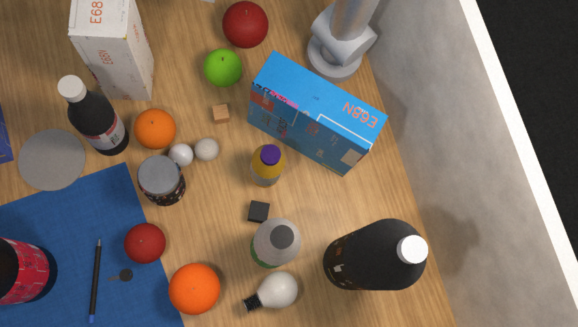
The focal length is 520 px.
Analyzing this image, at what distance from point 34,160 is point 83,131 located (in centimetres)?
17.3

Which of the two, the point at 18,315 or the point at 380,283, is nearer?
the point at 380,283

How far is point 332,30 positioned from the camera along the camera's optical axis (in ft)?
2.64

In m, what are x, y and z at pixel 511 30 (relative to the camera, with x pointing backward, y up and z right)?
(-1.879, 0.483, 0.811)

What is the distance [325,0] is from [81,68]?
0.46 m

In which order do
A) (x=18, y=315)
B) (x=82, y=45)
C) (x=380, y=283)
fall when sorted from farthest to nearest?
(x=18, y=315)
(x=82, y=45)
(x=380, y=283)

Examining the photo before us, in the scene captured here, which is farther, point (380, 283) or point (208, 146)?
point (208, 146)

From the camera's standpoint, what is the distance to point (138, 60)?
0.75 meters

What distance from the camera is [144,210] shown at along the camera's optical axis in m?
0.84

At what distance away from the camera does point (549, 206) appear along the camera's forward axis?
1.871 ft

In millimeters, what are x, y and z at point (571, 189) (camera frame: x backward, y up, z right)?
(-1759, -90, 964)

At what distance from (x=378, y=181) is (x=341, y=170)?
8.0cm

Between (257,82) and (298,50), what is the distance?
23.9cm

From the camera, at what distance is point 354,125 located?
728 millimetres

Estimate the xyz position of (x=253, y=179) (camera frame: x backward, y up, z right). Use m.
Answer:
(-0.844, -0.026, -0.057)

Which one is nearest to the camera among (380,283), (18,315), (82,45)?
(380,283)

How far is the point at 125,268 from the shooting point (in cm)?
81.0

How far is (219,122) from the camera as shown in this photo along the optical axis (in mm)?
882

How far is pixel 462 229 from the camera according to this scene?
0.75m

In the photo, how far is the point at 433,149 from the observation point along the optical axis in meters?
0.78

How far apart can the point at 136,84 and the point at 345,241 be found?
1.327 ft

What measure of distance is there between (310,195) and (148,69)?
34.1cm
